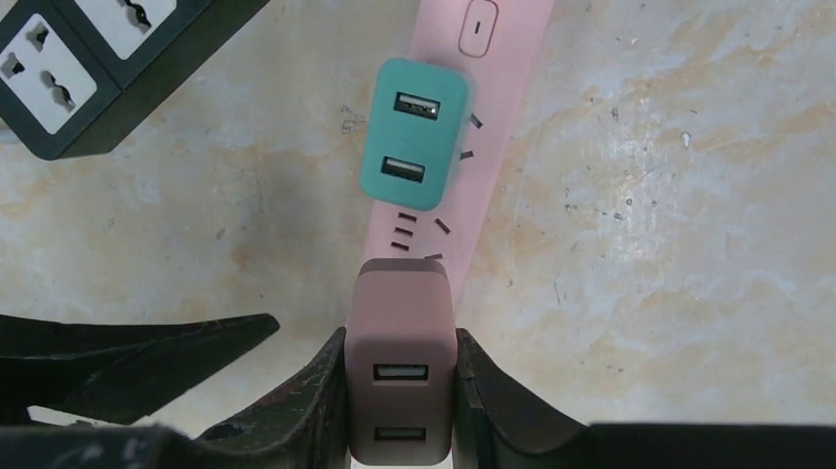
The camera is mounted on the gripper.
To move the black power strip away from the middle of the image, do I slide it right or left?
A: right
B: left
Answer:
B
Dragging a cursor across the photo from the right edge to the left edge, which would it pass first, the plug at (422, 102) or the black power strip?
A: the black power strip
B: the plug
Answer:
B
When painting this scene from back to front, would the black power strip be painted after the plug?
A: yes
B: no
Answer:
B
